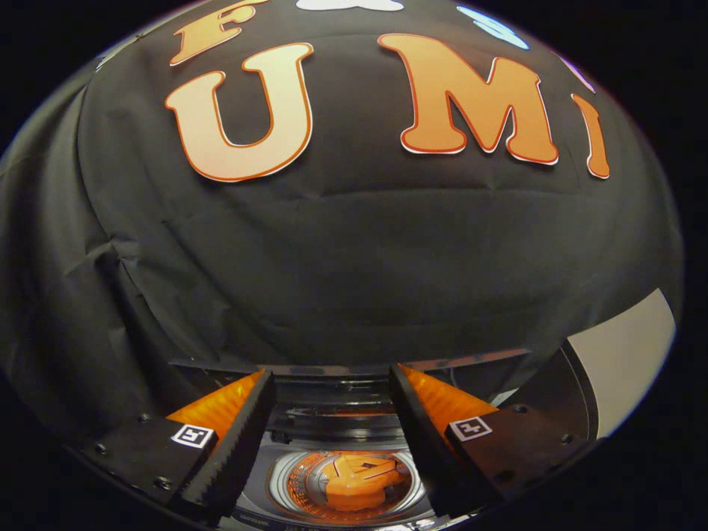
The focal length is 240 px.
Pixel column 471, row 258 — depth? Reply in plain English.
Pixel column 471, row 258 sits 47.9 centimetres from the camera.
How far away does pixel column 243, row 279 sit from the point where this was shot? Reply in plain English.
Pixel column 243, row 279 is at a depth of 54.1 centimetres.
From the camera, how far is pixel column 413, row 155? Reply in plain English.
Pixel column 413, row 155 appears at a camera distance of 36.8 centimetres.
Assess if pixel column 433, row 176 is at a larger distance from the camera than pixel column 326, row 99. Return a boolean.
true
